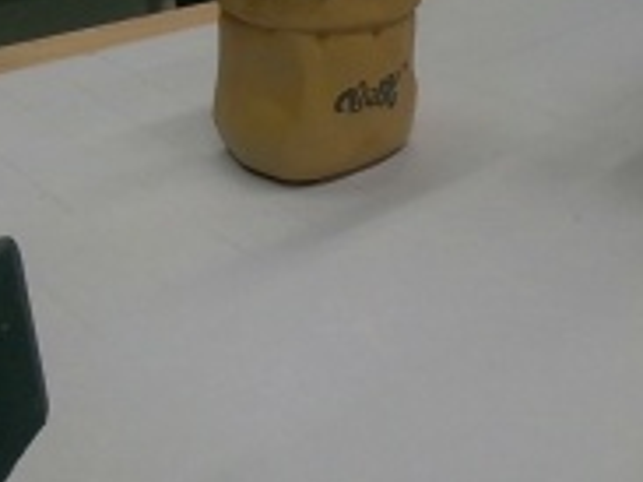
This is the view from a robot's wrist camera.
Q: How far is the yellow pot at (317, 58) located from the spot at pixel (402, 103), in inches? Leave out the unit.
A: 1.9
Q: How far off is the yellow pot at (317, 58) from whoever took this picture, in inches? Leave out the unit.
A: 11.2
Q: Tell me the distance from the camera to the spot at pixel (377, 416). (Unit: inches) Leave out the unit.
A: 7.8
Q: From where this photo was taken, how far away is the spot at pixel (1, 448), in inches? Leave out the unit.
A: 3.2
